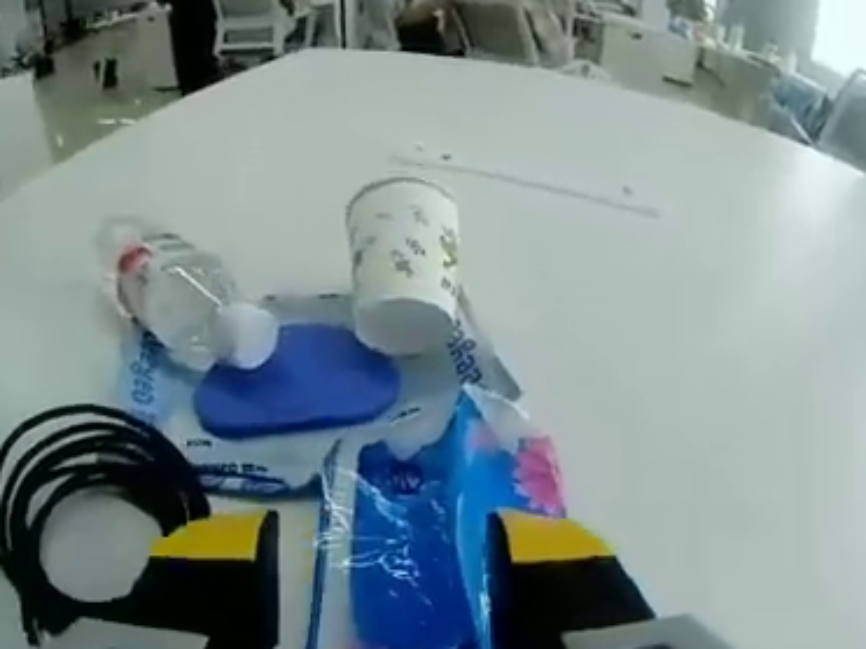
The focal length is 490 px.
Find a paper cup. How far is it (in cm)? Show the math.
Pixel: (402, 218)
Edge pixels: (400, 178), (405, 355)
Apparent size = √((405 − 400)² + (355 − 178)²) = 177 px
Physical size ≈ 10.1 cm
Depth = focal length × physical size / apparent size = 490 × 10.1 / 177 = 28.0 cm
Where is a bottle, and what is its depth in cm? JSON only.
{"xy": [178, 290], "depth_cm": 25.9}
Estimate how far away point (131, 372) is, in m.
0.26
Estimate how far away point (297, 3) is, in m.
2.56
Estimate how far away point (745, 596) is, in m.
0.15
